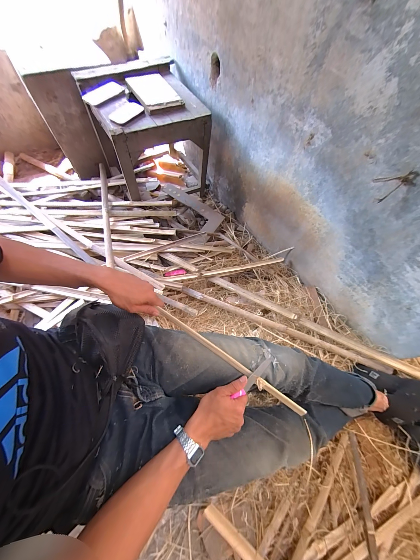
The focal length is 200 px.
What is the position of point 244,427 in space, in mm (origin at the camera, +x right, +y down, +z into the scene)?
(79, 340, 458)

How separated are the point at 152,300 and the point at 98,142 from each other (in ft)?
3.70

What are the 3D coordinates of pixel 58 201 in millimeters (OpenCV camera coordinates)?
(-792, -412, 1038)

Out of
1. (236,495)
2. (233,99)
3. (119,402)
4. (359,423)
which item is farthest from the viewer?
(233,99)

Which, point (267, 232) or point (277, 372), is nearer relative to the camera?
point (277, 372)

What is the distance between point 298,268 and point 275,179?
40.5cm

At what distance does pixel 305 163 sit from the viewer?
2.167 feet

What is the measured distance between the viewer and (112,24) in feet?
3.59

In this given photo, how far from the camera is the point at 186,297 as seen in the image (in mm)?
908

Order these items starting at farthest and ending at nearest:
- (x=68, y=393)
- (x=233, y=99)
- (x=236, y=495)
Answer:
(x=233, y=99)
(x=236, y=495)
(x=68, y=393)

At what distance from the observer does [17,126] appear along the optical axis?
1.19 metres

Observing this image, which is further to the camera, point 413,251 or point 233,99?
point 233,99

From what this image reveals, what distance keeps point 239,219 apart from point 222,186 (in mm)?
217

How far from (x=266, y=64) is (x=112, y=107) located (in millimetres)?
601

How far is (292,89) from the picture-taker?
584 mm

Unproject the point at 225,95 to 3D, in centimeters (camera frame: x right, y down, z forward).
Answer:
(6.4, -75.0, 80.6)

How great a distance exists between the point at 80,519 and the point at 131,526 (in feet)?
0.36

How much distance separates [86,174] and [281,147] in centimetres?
109.0

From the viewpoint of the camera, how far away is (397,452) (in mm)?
639

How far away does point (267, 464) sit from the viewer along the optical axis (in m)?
0.43

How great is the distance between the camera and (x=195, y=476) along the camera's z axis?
38.3cm

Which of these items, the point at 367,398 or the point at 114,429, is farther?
the point at 367,398

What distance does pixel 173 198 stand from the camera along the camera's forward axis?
1.11 metres
